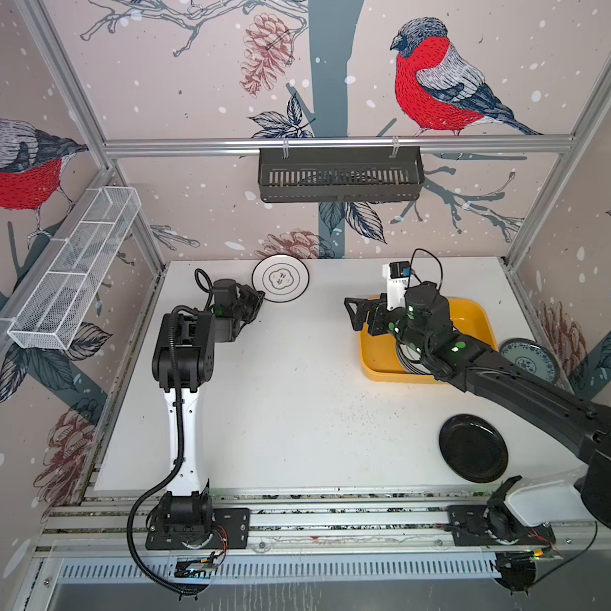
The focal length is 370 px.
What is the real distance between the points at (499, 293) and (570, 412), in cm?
74.7
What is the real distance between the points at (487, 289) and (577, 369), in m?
0.320
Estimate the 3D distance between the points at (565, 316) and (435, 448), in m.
0.519
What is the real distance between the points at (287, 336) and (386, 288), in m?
0.433
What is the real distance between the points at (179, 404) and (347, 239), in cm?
75.9
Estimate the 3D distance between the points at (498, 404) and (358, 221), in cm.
74.7
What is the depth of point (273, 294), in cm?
113.0
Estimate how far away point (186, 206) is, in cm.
110.4
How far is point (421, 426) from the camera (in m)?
0.876
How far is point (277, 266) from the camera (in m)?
1.188
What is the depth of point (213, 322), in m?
0.683
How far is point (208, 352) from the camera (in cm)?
65.5
